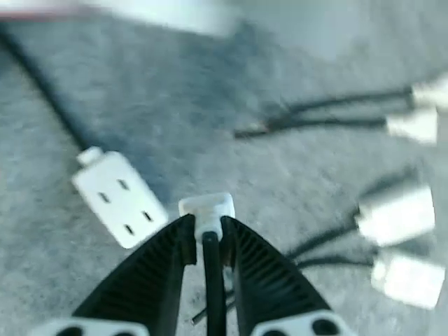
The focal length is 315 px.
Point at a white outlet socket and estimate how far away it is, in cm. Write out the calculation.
Location: (120, 199)
Endpoints: (92, 211), (140, 175)
Size in pixels = √((140 - 92)² + (211 - 175)²) = 60 px
Real size ≈ 3.2 cm
Distance from the camera = focal length × real size / size in pixels = 315 × 3.2 / 60 = 16.8 cm
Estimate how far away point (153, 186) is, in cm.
19.8
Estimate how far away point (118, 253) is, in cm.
19.4
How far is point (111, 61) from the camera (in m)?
0.190
